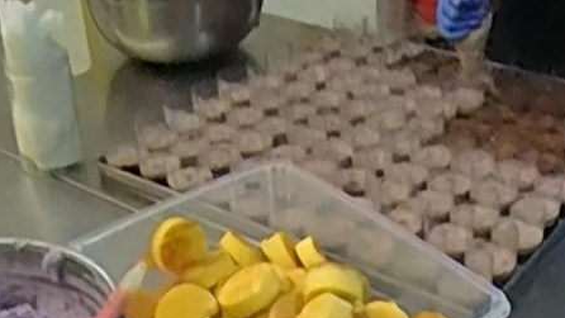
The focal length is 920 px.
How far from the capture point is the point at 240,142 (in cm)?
126.6

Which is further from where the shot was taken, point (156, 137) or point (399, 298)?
point (156, 137)

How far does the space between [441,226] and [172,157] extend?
0.394 meters

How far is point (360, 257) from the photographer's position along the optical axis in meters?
1.015

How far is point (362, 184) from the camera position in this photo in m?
1.150

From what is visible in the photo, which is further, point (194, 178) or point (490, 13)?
point (490, 13)

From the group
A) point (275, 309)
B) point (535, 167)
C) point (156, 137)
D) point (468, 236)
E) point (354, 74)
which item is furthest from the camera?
point (354, 74)

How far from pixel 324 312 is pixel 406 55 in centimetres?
73.8

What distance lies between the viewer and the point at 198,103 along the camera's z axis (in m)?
1.364

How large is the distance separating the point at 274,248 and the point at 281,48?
0.607 meters

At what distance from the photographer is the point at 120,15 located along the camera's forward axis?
60.75 inches

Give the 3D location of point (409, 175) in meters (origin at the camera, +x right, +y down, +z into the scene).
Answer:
(0.162, 0.021, 1.173)

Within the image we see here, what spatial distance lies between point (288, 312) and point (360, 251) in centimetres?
16.3

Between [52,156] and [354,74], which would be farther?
[354,74]

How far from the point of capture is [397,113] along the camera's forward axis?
52.18 inches

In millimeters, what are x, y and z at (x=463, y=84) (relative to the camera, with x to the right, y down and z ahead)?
(273, -113, 1389)

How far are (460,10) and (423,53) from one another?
0.575 feet

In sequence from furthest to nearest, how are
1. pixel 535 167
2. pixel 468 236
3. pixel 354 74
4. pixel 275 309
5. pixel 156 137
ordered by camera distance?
pixel 354 74 → pixel 156 137 → pixel 535 167 → pixel 468 236 → pixel 275 309

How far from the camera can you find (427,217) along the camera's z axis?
1083mm

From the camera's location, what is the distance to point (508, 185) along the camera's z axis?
1133 mm

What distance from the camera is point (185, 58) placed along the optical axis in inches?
63.10

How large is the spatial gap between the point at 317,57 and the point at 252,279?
0.679 metres

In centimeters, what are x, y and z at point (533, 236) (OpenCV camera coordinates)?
(27.9, 8.6, 101.7)
